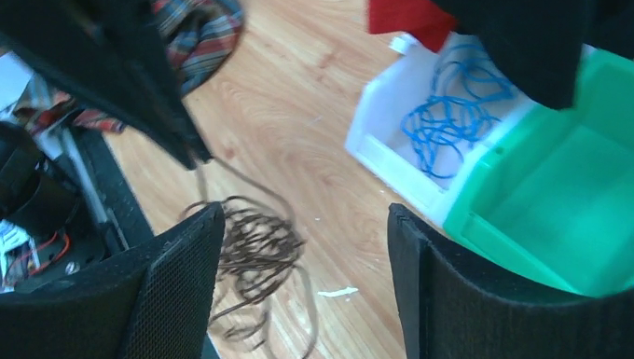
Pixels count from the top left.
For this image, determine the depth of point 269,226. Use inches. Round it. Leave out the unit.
16
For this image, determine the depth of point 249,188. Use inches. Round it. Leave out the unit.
17
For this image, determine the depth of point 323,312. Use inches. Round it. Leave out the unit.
13
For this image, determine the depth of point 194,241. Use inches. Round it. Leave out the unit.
4
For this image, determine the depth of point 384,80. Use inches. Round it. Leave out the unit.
14
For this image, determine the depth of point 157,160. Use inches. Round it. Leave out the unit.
19
